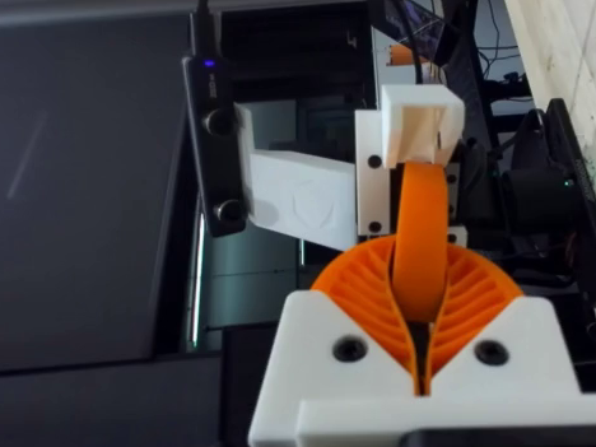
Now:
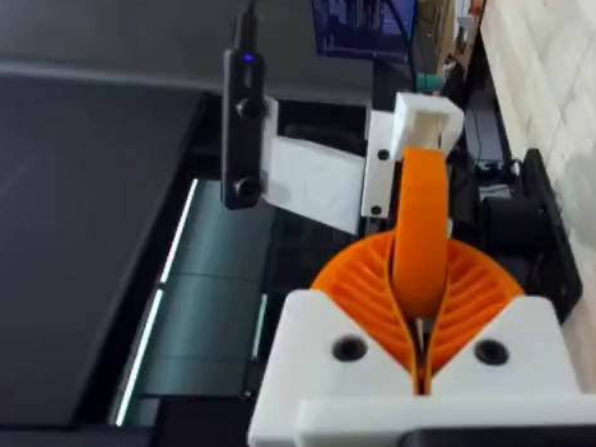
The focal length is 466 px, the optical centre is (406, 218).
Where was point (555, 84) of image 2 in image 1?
[579, 20]
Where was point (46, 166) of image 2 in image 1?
[62, 120]
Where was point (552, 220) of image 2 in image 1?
[583, 194]
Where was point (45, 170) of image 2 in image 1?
[62, 124]
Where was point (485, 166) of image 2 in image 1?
[505, 81]
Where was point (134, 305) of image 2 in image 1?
[179, 245]
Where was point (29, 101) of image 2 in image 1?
[26, 52]
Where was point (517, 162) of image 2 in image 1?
[540, 113]
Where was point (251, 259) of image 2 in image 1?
hidden
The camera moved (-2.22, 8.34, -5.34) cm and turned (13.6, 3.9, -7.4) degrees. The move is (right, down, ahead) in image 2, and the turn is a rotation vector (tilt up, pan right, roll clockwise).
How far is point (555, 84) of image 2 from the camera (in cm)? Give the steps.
In image 1: (579, 20)
Lens distortion: small
With the camera's turn undone = (579, 20) rotated by (-13.6, -3.9, 7.4) degrees = (549, 163)
Shift in y = 163 - 84 = 79 px
Pixels from centre = 163 - 218 = -55 px
Depth = (focal length * move down - pixels from centre * move ahead) / shift = (466 * 8.34 - (-55) * (-5.34)) / 79 = (3886.44 - 293.7) / 79 = 3592.74 / 79 = 45.5 cm
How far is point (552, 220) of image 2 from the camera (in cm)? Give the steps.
In image 1: (583, 194)
Lens distortion: small
With the camera's turn undone = (583, 194) rotated by (-13.6, -3.9, 7.4) degrees = (545, 326)
Shift in y = 326 - 220 = 106 px
Pixels from centre = 326 - 218 = 108 px
Depth = (focal length * move down - pixels from centre * move ahead) / shift = (466 * 8.34 - 108 * (-5.34)) / 106 = (3886.44 - (-576.72)) / 106 = 4463.16 / 106 = 42.1 cm
